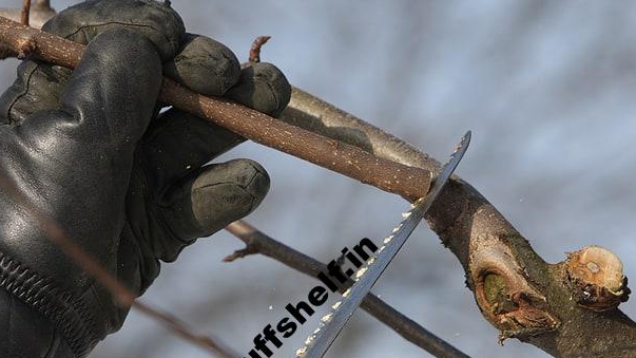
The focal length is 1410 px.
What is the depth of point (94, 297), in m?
0.828
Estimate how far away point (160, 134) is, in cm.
84.6
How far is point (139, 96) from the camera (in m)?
0.785
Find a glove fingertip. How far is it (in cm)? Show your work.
Location: (228, 193)
Opposite edges: (195, 219), (263, 167)
Span in the image = sqrt((263 - 195)^2 + (219 - 167)^2) = 86 px
Physical span: about 4.9 cm
Distance = focal length * physical span / span in the image = 1410 * 4.9 / 86 = 80.3 cm
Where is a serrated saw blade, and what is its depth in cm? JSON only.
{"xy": [336, 322], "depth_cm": 75.9}
